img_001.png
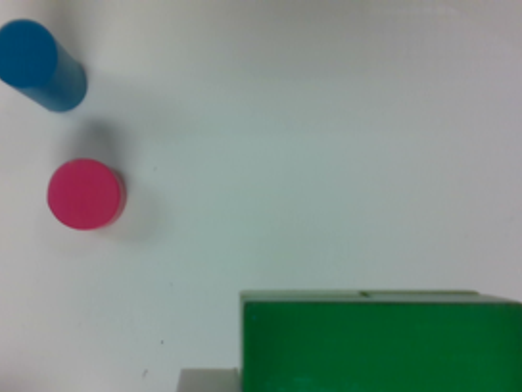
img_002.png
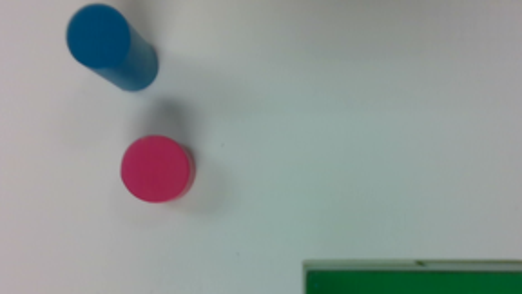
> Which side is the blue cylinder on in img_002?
Left
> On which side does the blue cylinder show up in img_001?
Left
